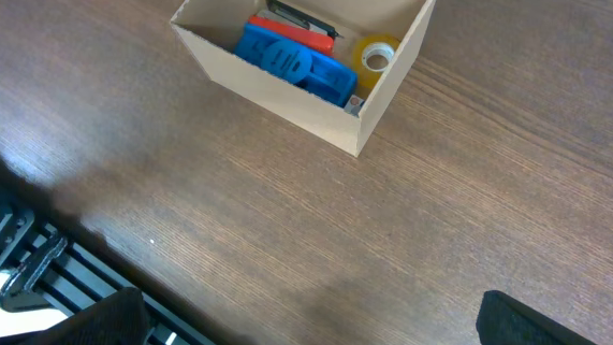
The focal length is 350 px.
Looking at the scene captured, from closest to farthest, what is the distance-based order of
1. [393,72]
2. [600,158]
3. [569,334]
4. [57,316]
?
[569,334] → [393,72] → [600,158] → [57,316]

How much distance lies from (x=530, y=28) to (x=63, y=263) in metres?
0.55

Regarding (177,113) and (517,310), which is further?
(177,113)

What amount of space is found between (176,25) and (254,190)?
0.17 metres

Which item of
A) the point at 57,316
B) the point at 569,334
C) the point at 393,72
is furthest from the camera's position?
the point at 57,316

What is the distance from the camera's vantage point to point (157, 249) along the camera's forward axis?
14.27 inches

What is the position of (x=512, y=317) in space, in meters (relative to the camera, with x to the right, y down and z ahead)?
(0.047, 0.033, 0.078)

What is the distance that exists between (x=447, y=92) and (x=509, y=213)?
13.8cm

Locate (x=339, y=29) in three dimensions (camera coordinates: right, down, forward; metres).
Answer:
(0.039, -0.164, 0.401)

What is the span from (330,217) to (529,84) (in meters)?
0.25

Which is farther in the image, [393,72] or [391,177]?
[391,177]

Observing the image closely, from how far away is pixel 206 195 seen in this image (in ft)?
1.22

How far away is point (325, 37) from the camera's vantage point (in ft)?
1.23

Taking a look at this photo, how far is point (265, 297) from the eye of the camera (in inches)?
13.30

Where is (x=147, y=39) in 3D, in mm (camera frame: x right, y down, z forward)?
(-195, -163, 431)

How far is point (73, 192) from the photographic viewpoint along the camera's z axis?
0.39 m

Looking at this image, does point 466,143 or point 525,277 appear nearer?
point 525,277

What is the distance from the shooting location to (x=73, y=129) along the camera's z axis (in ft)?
1.35

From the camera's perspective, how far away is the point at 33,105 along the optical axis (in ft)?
1.40

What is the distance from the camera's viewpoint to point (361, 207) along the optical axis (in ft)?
1.14

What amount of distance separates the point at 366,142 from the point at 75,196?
32.5cm

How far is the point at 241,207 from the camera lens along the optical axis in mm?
363

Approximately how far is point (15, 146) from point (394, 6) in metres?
0.45
